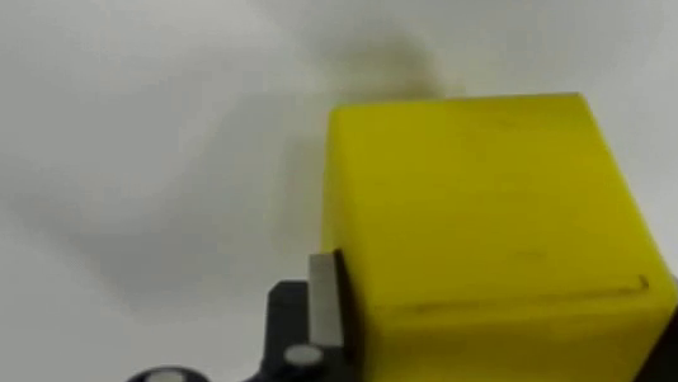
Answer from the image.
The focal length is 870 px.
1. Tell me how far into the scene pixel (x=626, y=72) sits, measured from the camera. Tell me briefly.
Pixel (x=626, y=72) appears at a camera distance of 8.0 inches.
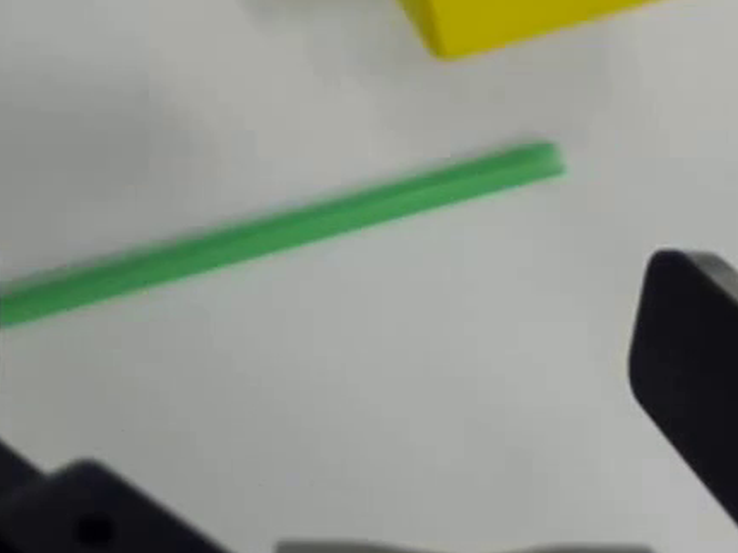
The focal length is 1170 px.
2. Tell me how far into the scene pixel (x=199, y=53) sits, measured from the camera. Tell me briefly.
Pixel (x=199, y=53) appears at a camera distance of 10.0 inches.
